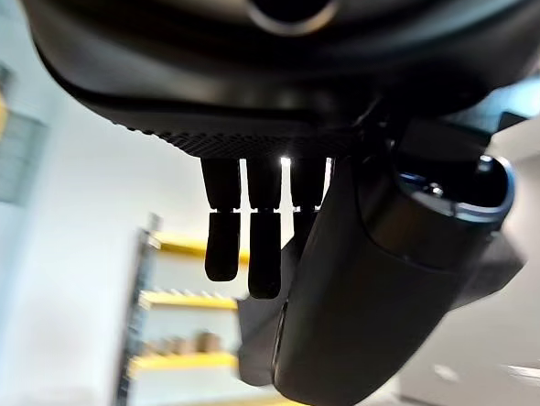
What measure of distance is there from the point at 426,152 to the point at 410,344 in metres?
0.058

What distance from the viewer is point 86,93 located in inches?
2.39

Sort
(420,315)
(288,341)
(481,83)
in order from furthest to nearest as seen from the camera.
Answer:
1. (288,341)
2. (420,315)
3. (481,83)

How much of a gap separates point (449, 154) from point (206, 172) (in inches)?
4.20

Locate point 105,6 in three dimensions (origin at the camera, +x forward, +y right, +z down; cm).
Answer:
(4.5, -2.5, -3.0)

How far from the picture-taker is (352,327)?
8.1 cm

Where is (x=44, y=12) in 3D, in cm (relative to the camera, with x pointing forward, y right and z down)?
(4.8, -3.6, -3.1)

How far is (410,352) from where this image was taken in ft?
0.275

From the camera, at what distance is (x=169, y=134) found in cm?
7.4

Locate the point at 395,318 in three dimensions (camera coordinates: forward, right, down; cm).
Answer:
(7.5, 3.5, 3.2)

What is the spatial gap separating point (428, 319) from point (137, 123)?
9.0cm

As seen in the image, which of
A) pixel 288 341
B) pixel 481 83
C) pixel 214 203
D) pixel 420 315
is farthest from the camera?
pixel 214 203

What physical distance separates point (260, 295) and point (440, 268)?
0.091 meters

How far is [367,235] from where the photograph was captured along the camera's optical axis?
2.50 inches

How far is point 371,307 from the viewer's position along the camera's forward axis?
0.246ft

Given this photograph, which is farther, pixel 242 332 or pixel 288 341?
pixel 242 332

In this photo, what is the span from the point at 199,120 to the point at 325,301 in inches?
2.30

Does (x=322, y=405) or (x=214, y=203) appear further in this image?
(x=214, y=203)

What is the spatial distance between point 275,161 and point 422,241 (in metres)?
0.086

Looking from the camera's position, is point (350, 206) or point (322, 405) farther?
point (322, 405)

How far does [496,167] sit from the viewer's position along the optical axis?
65 millimetres

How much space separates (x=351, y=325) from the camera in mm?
81

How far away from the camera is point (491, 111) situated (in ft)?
0.181
